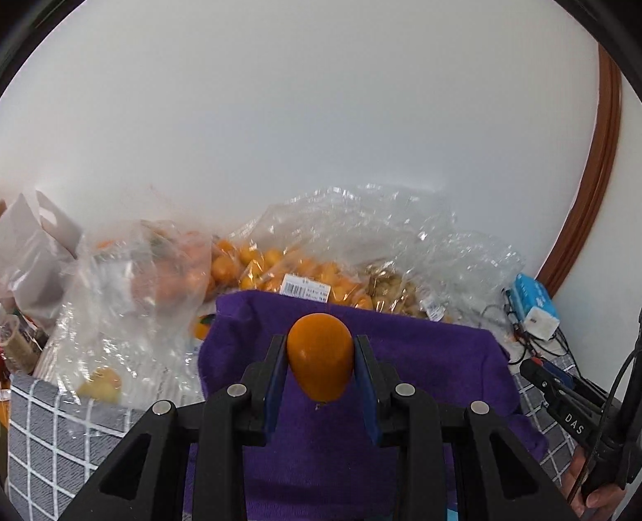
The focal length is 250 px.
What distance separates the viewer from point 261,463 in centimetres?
14.5

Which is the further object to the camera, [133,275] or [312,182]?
[312,182]

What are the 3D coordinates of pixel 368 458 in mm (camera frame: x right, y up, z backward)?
(40, -166, -163)

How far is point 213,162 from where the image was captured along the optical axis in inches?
12.02

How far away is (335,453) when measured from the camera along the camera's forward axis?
0.163 meters

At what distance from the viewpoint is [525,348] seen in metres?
0.317

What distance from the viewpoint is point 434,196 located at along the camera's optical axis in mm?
365

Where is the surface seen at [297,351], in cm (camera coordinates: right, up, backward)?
(-1.0, -3.8, -10.0)

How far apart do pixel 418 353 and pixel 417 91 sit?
348mm

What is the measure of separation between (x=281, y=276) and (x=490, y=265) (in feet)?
1.074

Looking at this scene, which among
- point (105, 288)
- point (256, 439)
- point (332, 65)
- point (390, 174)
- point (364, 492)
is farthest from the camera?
point (390, 174)

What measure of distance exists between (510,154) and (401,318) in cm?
36.1

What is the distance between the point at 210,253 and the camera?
0.905ft

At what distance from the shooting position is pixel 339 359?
99 mm

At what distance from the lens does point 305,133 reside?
0.302 m

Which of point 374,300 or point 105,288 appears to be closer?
point 105,288

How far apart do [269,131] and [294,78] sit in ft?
0.259

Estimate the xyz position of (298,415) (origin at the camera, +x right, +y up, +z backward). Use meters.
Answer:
(-0.019, -0.133, -0.188)

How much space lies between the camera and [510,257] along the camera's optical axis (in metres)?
0.320

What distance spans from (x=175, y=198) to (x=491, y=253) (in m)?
0.488

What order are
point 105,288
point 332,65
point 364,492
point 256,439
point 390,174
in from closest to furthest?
1. point 256,439
2. point 364,492
3. point 105,288
4. point 332,65
5. point 390,174

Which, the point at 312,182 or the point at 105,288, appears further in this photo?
the point at 312,182

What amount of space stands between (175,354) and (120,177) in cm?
29.3
